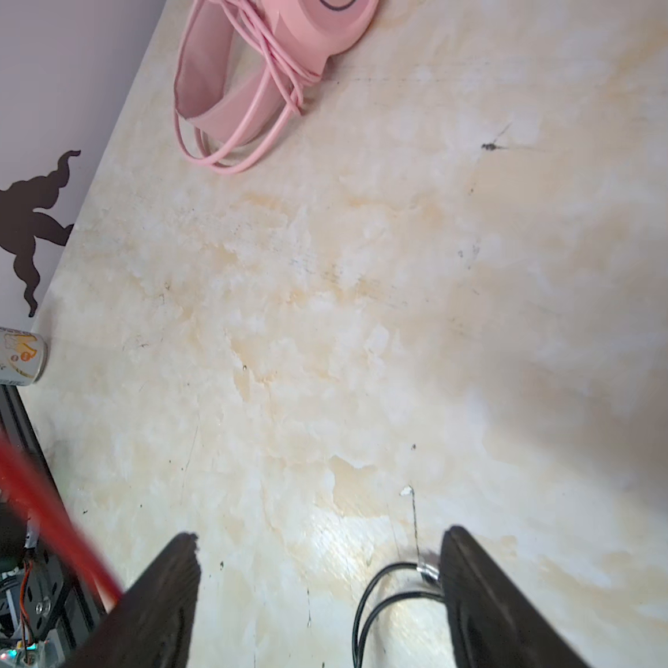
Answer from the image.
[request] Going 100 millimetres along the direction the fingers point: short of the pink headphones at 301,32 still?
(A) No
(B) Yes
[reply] B
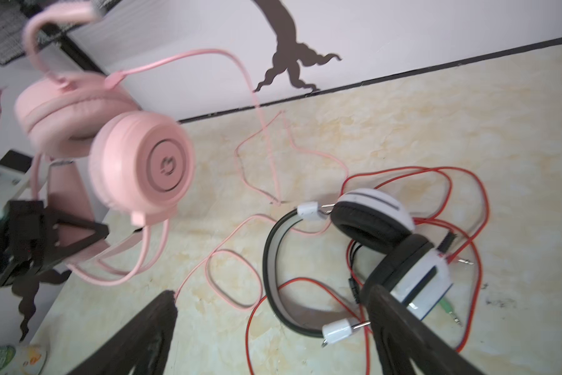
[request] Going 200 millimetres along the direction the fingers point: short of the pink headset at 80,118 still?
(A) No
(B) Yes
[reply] A
